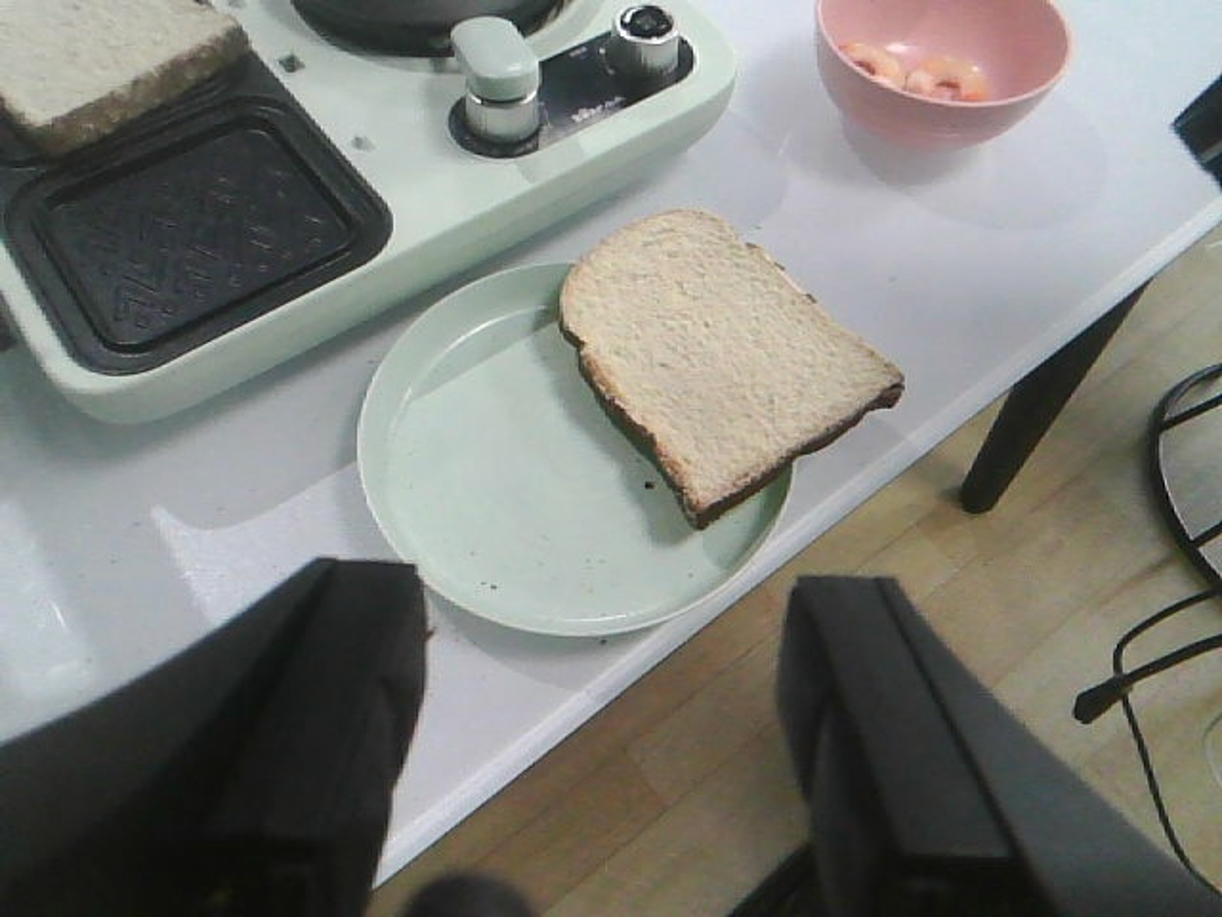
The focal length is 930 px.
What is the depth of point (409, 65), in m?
0.459
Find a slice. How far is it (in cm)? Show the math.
Pixel: (707, 348)
Opposite edges: (618, 417), (796, 287)
Size in the image = sqrt((796 - 618)^2 + (417 - 287)^2) = 220 px
Actual size ≈ 10.1 cm
Depth = focal length * actual size / size in the image = 930 * 10.1 / 220 = 42.7 cm
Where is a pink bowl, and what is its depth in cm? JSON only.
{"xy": [1016, 39], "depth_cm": 52.4}
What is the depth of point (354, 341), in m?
0.443
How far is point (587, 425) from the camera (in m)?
0.419
